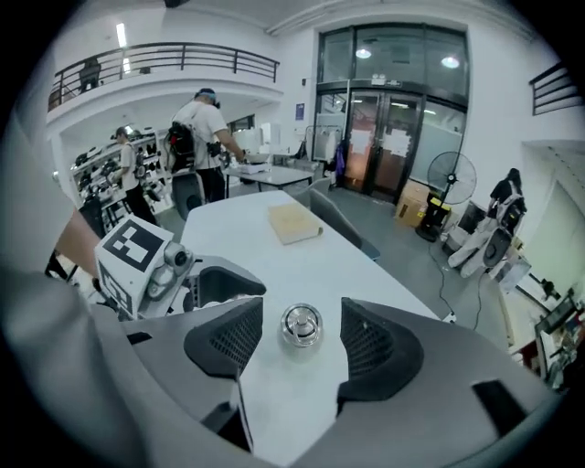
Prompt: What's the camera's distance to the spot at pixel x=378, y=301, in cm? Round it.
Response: 31

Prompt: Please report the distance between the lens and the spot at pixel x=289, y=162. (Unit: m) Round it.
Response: 3.56

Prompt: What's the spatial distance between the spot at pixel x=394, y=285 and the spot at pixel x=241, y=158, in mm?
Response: 1486

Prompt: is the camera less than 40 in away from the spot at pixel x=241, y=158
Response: no

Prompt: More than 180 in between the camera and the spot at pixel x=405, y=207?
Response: no

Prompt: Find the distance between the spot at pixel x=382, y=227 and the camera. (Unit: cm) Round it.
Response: 220

